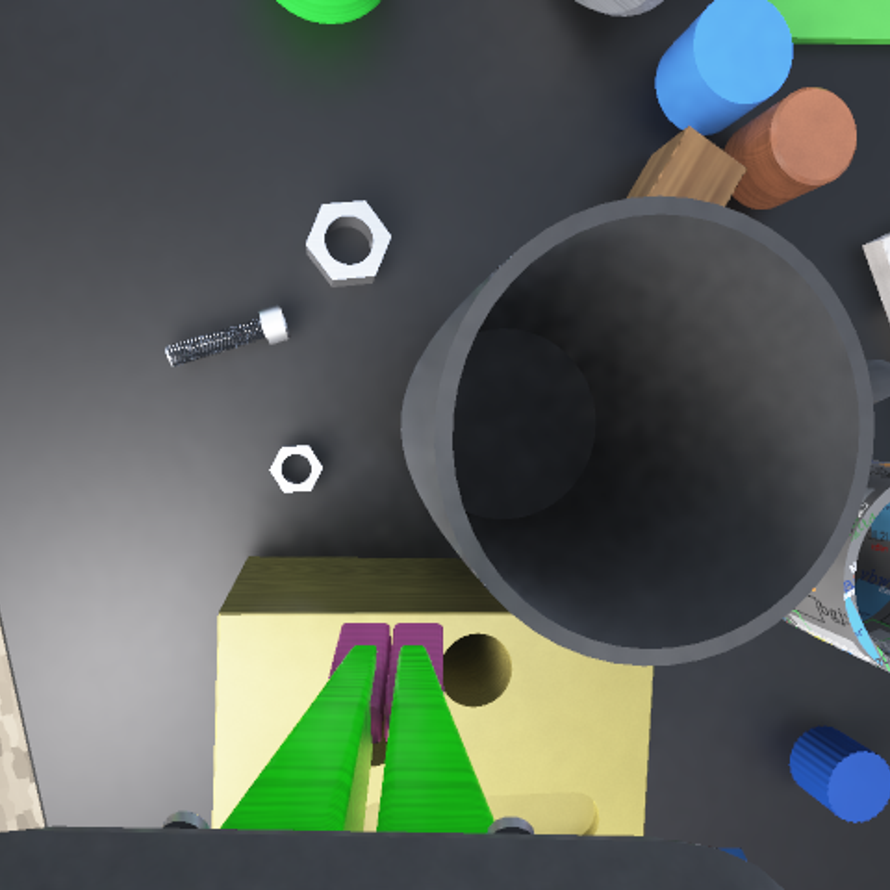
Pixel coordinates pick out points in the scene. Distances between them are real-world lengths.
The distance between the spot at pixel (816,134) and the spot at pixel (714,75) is 42 millimeters.
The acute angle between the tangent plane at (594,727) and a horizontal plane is 0°.
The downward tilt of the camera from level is 79°.
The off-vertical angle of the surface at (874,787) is 90°.
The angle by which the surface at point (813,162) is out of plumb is 90°.
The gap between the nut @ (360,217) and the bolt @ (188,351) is 20 millimeters.
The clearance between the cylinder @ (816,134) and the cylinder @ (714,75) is 4 millimeters.
